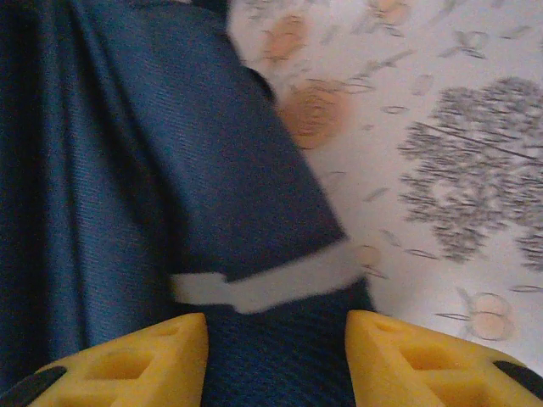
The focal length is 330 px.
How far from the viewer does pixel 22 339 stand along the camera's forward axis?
11.2 centimetres

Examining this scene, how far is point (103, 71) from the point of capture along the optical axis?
4.95 inches

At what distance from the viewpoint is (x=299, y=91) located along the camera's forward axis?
14.3cm

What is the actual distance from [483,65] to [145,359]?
131 mm

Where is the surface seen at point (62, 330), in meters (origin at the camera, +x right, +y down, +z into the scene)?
(-0.073, 0.044, 0.113)

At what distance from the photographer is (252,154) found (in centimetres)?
10.8

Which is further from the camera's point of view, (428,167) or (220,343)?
(428,167)

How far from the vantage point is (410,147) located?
11.9cm

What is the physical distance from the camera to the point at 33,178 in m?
0.122

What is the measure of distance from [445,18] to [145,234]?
12.8cm

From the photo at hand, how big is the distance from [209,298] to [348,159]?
7.4cm

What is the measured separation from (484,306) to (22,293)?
15.6cm

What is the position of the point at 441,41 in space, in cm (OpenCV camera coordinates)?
(5.9, -5.7, 11.5)

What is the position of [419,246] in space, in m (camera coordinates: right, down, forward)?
(0.051, 0.015, 0.117)

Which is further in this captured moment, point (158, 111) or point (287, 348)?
point (158, 111)

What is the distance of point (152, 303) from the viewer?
106mm

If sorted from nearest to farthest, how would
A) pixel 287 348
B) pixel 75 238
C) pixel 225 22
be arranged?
pixel 287 348 → pixel 75 238 → pixel 225 22

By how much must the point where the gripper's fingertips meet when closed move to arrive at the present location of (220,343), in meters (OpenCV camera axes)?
(-0.016, 0.004, 0.001)

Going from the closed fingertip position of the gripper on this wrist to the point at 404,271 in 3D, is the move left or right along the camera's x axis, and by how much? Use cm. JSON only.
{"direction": "right", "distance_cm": 4.6}

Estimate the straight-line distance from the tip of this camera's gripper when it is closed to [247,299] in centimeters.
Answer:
1.2

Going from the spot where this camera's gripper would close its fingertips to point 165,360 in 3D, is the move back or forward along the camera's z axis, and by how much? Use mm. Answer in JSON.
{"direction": "back", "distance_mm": 27}

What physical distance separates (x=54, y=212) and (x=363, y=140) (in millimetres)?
117

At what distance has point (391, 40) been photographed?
0.124 m

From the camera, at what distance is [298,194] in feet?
0.354

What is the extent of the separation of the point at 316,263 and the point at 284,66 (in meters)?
0.093

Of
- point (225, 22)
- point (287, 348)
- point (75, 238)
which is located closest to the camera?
point (287, 348)

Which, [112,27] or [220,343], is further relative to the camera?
[112,27]
